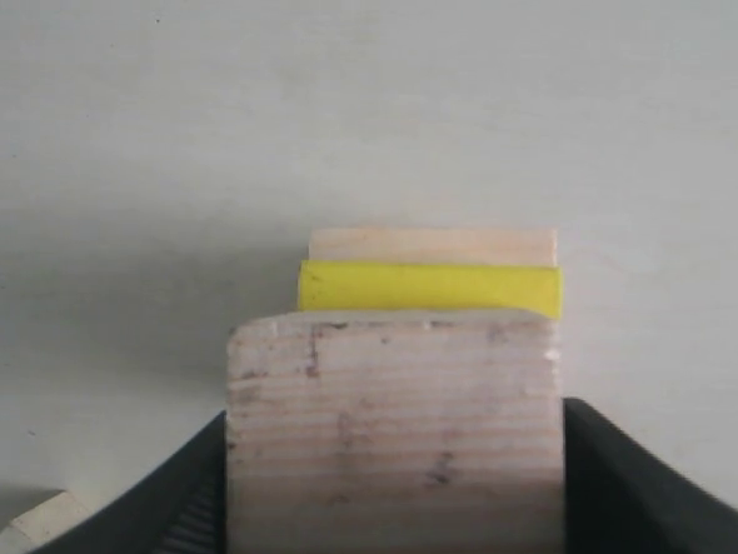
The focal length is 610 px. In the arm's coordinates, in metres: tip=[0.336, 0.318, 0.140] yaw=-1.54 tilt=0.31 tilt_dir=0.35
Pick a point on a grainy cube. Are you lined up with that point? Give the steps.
Grainy cube: pixel (394, 452)
Going straight down, the gripper lands at: (405, 449)
Gap right in the picture ≈ 0.000 m
Gap up in the picture ≈ 0.009 m
Picture right, in the arm's axes = (cos(yaw), sin(yaw)) = (cos(-1.54), sin(-1.54)) = (0.031, -1.000)
Picture up, in the arm's axes = (-sin(yaw), cos(yaw)) = (1.000, 0.031)
Move = gap right × picture right + gap up × picture up = 0.000 × (0.031, -1.000) + 0.009 × (1.000, 0.031) = (0.009, 0.000) m
Goal = tip + move = (0.336, 0.318) + (0.009, 0.000) = (0.345, 0.318) m
Length of the move = √(0.009² + 0.000²) = 0.009 m
Lined up (within 0.02 m)? 0.009 < 0.02, so yes
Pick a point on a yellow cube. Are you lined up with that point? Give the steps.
Yellow cube: pixel (428, 285)
Going straight down, the gripper lands at: (405, 449)
Gap right in the picture ≈ 0.003 m
Gap up in the picture ≈ 0.030 m
Picture right, in the arm's axes = (cos(yaw), sin(yaw)) = (cos(-1.54), sin(-1.54)) = (0.031, -1.000)
Picture up, in the arm's axes = (-sin(yaw), cos(yaw)) = (1.000, 0.031)
Move = gap right × picture right + gap up × picture up = 0.003 × (0.031, -1.000) + 0.030 × (1.000, 0.031) = (0.030, -0.002) m
Goal = tip + move = (0.336, 0.318) + (0.030, -0.002) = (0.366, 0.316) m
Length of the move = √(0.030² + (-0.002)²) = 0.030 m
Lined up (within 0.02 m)? 0.030 ≥ 0.02, so no
